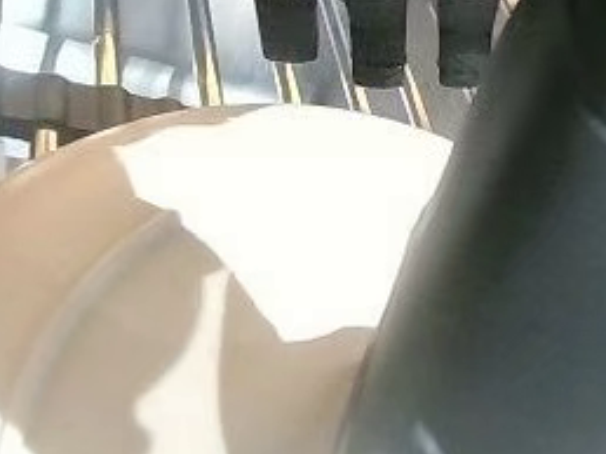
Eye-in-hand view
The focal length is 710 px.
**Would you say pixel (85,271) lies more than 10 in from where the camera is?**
no

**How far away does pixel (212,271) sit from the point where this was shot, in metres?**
0.138 m

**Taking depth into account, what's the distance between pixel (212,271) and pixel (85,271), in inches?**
0.8 in

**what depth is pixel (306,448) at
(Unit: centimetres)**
12.9 cm

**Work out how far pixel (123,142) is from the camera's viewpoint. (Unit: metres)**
0.153 m

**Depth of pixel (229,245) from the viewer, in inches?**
5.6 in

